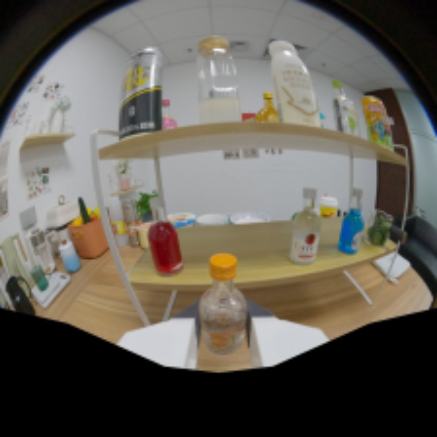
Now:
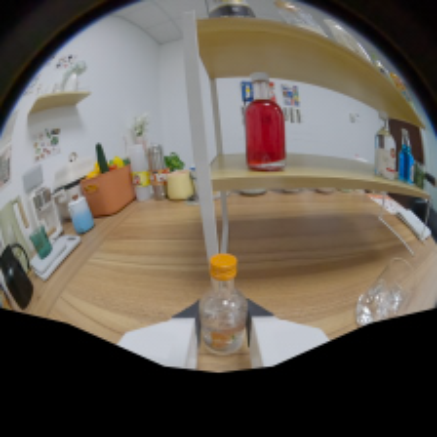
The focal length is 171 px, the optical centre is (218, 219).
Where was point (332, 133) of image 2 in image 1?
[314, 161]
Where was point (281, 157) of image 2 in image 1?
[175, 264]
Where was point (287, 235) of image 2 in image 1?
hidden
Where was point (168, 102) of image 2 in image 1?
hidden
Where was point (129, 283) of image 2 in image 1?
[105, 321]
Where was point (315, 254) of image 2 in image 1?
hidden
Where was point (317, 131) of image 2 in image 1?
[298, 161]
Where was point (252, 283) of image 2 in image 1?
hidden
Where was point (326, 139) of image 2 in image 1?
[308, 168]
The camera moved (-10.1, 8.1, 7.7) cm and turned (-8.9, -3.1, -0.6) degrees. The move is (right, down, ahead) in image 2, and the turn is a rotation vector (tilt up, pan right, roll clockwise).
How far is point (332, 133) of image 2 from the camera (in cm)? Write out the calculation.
In image 1: (314, 161)
Lens distortion: too large to triangulate
Depth ~ 156.9 cm
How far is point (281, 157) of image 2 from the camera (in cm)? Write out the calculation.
In image 1: (175, 264)
Lens distortion: too large to triangulate
Depth ~ 14.0 cm
